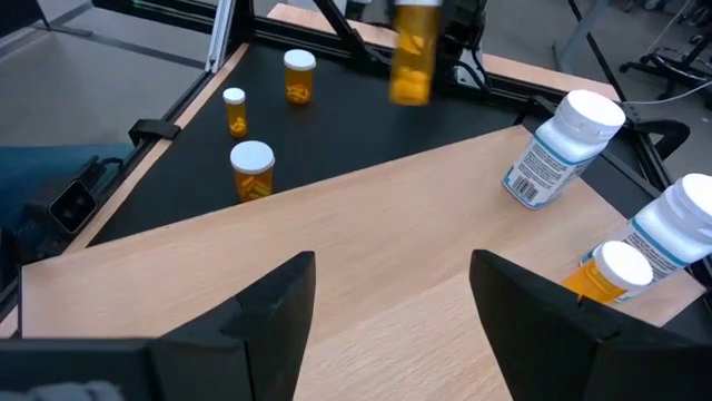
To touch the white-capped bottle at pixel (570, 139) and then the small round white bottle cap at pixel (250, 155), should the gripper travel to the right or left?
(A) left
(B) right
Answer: (A) left
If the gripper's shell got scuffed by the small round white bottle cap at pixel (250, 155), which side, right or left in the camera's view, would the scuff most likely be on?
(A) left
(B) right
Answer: (A) left
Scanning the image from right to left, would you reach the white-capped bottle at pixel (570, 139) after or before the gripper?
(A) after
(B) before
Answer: (B) before
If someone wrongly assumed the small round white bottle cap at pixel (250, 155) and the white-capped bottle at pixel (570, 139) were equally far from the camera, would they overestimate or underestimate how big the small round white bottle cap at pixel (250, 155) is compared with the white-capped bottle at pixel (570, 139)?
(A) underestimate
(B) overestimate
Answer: (A) underestimate
